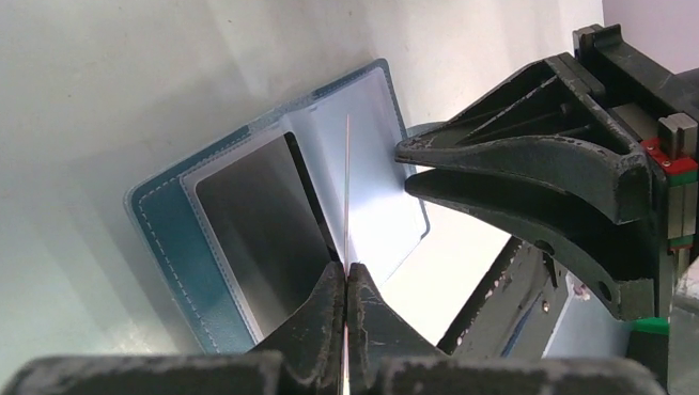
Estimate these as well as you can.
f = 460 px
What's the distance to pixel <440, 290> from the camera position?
About 11.5 in
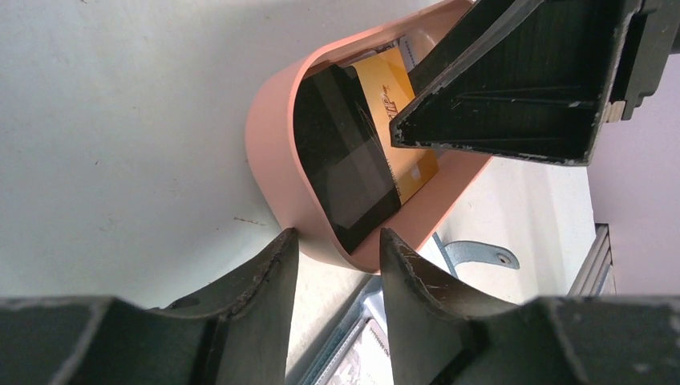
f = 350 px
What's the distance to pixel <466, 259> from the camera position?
About 10.1 in
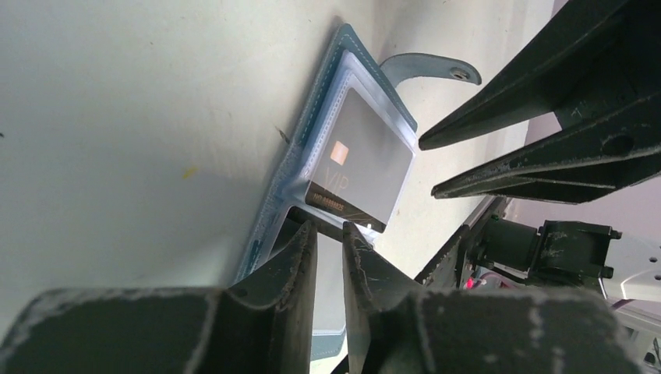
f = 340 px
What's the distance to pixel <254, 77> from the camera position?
About 4.8 in
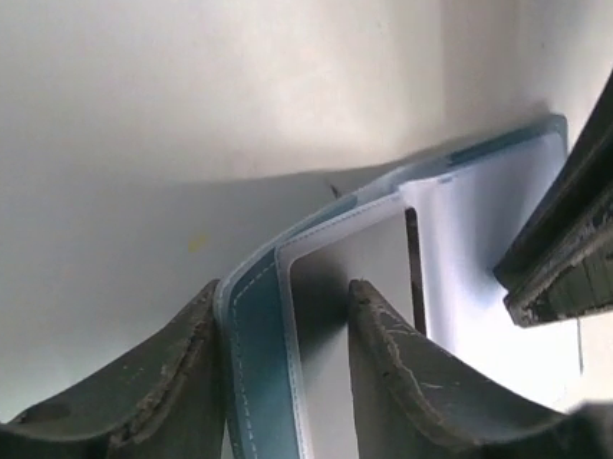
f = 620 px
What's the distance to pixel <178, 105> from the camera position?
About 5.5 in
